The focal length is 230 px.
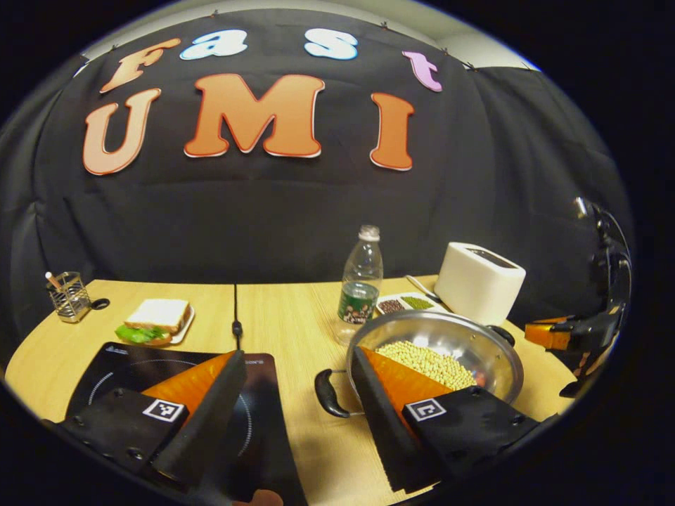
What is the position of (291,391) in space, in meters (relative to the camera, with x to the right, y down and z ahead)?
(-0.050, 0.207, 0.238)

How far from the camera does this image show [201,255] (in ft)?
1.751

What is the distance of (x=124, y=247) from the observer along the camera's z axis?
0.444m

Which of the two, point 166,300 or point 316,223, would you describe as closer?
point 166,300

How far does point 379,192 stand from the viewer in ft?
2.135

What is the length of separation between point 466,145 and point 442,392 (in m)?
0.972

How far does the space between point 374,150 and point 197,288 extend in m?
0.651

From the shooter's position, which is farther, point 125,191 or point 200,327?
point 125,191

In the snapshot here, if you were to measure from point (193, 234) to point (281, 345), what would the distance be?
413mm

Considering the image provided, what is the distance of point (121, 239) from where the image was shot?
0.434 meters

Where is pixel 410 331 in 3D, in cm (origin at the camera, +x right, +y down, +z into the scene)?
(12.9, 14.6, 34.5)

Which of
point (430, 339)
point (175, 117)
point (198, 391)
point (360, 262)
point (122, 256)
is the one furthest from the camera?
point (122, 256)

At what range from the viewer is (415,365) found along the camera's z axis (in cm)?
30.3

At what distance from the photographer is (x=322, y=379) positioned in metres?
0.204

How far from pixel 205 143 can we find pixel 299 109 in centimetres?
27.1

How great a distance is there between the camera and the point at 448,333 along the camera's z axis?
13.18 inches

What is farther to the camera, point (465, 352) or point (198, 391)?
point (465, 352)

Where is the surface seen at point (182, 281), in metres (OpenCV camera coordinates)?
(-0.447, 0.096, 0.537)

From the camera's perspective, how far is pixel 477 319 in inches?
15.02

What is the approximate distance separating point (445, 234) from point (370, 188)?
37.4cm

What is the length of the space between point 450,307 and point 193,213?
0.699 metres

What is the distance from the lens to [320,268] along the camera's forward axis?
66.9 cm

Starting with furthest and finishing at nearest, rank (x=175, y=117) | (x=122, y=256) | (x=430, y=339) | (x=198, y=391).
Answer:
(x=122, y=256), (x=175, y=117), (x=430, y=339), (x=198, y=391)
